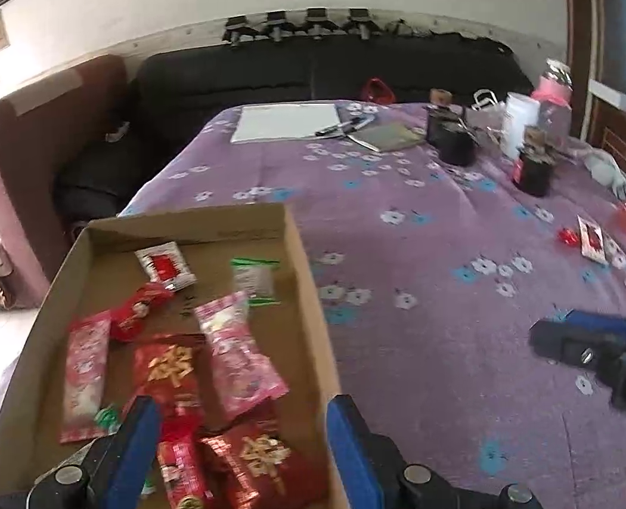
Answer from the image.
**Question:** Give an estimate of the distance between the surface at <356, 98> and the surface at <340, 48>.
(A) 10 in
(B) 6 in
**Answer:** (A)

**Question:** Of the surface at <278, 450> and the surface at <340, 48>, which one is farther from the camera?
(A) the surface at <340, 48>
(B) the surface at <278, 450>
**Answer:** (A)

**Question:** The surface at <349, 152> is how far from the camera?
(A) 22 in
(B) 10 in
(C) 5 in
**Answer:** (A)

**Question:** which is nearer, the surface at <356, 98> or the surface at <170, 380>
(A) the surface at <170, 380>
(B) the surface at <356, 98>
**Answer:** (A)

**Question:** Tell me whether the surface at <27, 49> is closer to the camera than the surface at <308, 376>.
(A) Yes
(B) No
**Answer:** (B)

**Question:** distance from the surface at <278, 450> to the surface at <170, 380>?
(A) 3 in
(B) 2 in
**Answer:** (A)

